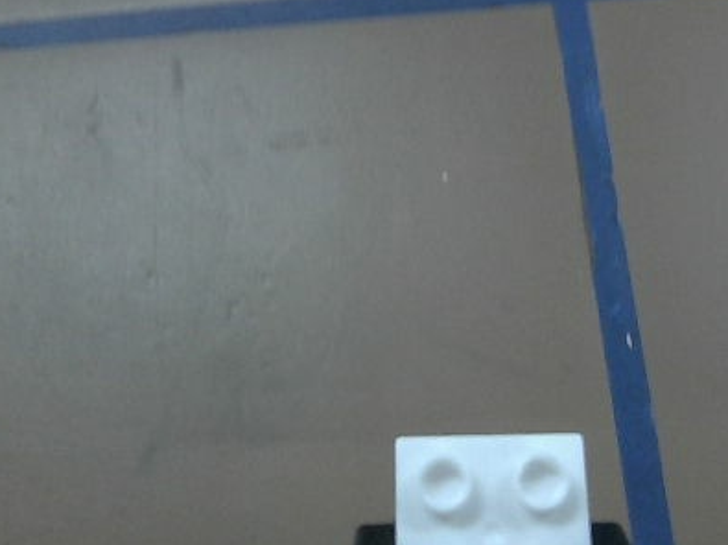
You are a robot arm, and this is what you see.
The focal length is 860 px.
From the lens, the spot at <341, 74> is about 10.1in away.
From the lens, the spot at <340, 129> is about 9.9in away.
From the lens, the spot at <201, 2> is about 10.6in away.
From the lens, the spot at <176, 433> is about 8.9in away.
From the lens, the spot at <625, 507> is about 8.2in away.
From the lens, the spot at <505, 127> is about 9.6in away.
